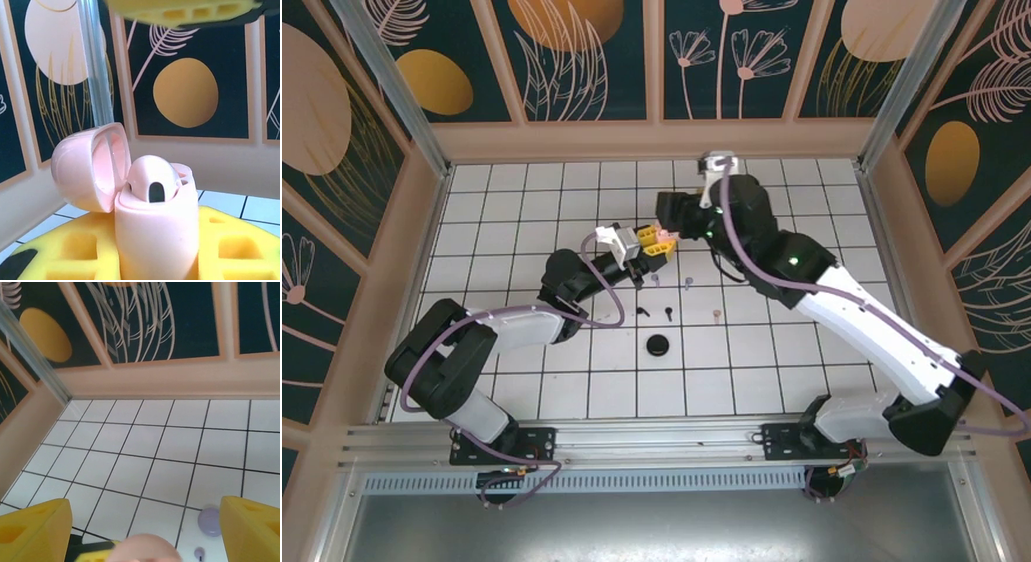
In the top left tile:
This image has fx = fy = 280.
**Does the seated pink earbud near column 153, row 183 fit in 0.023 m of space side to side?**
Yes.

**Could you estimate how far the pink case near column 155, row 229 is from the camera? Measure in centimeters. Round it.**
Roughly 6 cm from the viewpoint.

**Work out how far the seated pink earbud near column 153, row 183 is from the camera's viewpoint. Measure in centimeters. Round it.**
6 cm.

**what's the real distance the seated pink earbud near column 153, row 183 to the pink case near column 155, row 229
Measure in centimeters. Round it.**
That's roughly 1 cm.

